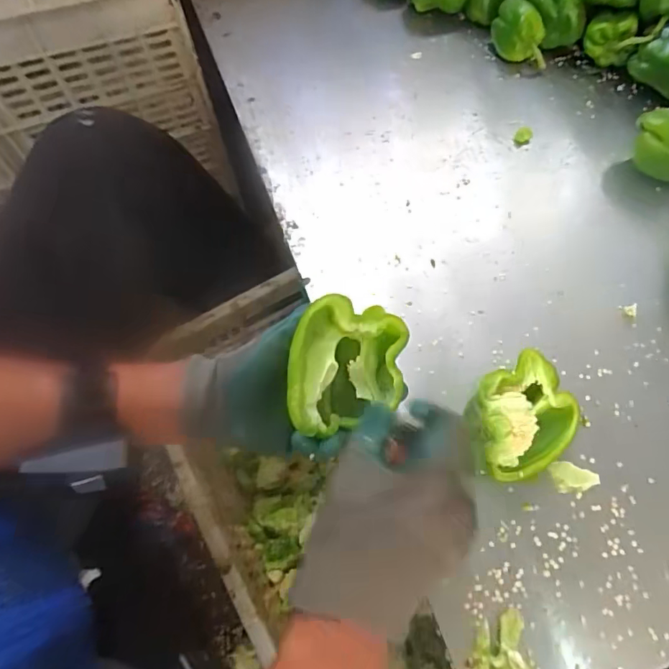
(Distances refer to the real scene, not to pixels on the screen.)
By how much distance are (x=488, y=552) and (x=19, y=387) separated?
38.2 cm

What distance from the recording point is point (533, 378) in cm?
42.2

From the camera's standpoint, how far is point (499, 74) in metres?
0.67

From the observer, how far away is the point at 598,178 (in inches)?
22.72

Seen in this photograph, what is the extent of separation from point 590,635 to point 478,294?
0.31 metres

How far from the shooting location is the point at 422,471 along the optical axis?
0.29 m

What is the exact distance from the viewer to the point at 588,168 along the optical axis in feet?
1.91

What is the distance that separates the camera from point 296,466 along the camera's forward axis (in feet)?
2.43

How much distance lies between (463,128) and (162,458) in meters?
0.68

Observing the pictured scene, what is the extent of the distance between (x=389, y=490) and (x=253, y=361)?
6.80 inches

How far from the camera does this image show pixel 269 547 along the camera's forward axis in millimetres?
630

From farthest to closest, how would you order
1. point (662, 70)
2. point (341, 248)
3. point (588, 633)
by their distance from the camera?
point (662, 70) → point (341, 248) → point (588, 633)

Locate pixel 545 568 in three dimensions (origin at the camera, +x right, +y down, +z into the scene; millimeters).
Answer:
(177, 192, 400)

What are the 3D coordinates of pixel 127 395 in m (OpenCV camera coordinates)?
(-0.161, 0.046, 0.408)

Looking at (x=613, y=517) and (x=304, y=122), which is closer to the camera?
(x=613, y=517)

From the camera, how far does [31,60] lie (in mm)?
590

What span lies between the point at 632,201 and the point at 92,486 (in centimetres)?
63.4

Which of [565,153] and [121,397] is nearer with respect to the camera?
[121,397]

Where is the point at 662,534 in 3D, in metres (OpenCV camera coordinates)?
(0.285, 0.172, 0.404)

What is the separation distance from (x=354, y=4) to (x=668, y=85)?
1.617 ft

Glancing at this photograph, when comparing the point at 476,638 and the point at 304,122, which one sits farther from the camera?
the point at 304,122

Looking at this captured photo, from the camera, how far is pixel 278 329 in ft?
1.35

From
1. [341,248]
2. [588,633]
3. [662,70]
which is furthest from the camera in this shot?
[662,70]
